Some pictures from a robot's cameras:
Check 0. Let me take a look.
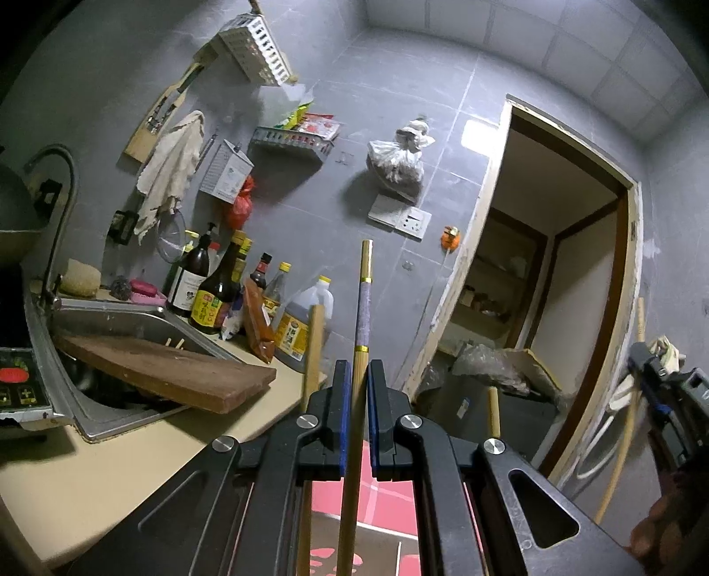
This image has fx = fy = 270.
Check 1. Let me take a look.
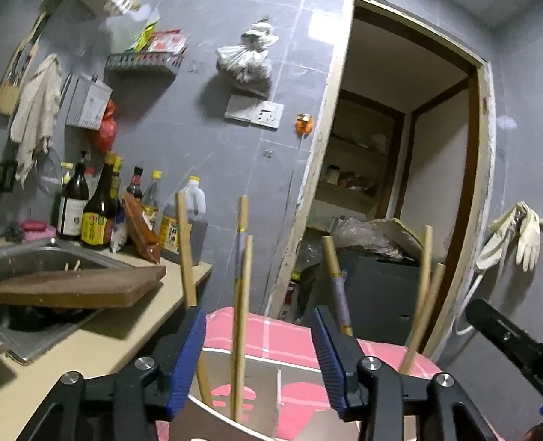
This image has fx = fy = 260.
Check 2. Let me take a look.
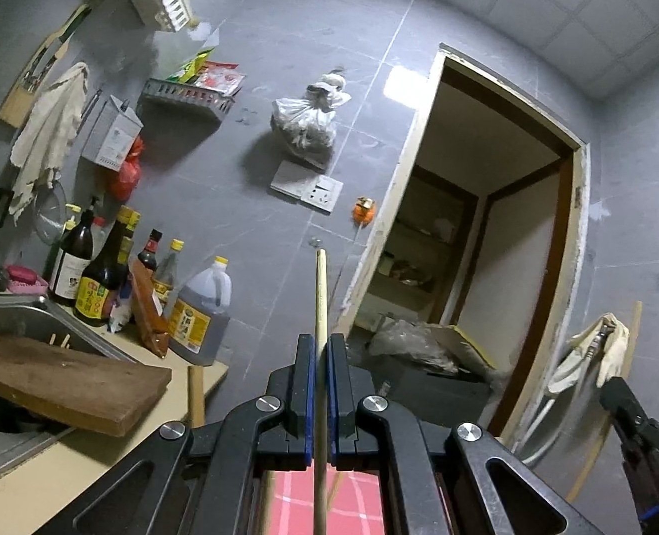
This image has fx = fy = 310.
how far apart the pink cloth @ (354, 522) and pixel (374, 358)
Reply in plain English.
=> Roughly 46.1 in in a straight line.
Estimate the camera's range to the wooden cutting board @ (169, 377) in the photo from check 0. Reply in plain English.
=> 10.2 in, roughly.
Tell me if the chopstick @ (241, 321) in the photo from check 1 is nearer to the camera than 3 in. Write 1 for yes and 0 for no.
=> 0
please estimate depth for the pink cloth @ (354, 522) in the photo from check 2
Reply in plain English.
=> 11.4 in from the camera.
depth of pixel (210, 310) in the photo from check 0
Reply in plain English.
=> It's 23.5 in away.
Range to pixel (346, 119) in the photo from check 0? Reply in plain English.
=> Approximately 32.3 in.
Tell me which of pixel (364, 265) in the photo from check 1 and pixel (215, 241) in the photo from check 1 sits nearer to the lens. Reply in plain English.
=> Pixel (215, 241) in the photo from check 1 is closer.
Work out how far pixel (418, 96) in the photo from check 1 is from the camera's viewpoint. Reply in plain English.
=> Maybe 67.5 in.
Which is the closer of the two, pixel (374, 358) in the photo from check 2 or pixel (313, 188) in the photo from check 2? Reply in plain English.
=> Pixel (313, 188) in the photo from check 2, it seems.
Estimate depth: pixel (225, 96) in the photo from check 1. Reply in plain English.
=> It's about 30.7 in away.
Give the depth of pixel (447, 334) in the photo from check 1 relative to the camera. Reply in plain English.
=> 32.3 in, roughly.
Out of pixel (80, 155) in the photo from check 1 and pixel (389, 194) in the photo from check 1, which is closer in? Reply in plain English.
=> Pixel (80, 155) in the photo from check 1.
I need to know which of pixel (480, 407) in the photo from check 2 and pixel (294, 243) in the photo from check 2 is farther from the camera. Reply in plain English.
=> That would be pixel (480, 407) in the photo from check 2.
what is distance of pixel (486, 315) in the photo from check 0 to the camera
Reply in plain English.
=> It's roughly 76.0 in from the lens.
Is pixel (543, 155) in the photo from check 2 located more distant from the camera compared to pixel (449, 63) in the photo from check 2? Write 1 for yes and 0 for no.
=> 1
